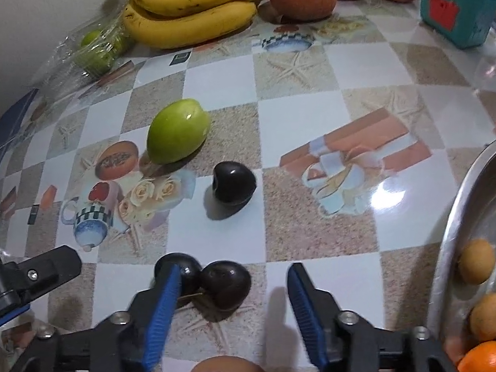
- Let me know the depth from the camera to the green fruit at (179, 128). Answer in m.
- 0.166 meters
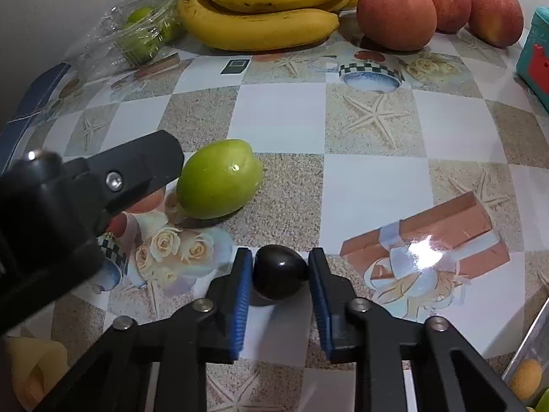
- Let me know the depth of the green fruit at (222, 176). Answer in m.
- 0.129 meters
